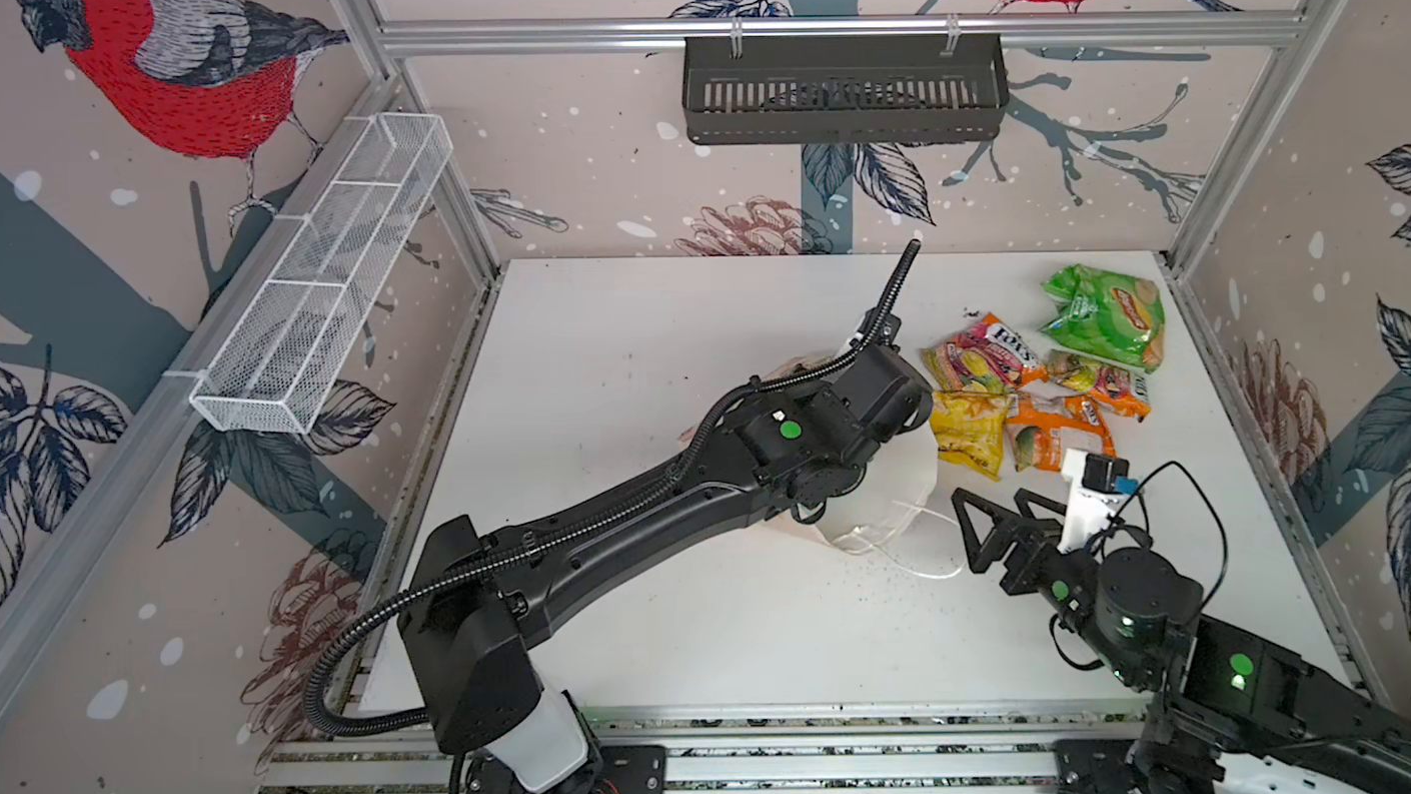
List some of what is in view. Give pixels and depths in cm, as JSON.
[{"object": "green snack packet", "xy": [1118, 314], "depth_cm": 104.3}, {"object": "Fox's fruits candy packet", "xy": [992, 354], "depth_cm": 106.2}]
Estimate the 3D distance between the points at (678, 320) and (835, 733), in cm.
61.7
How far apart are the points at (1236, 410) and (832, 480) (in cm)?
84.8
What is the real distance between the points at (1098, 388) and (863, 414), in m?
0.547
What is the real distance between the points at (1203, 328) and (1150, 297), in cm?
15.9
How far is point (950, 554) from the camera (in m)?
0.905
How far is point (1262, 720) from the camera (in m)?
0.523
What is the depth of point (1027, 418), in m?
0.988
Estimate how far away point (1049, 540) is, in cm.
62.3
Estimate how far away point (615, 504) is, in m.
0.474
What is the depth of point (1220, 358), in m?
1.158
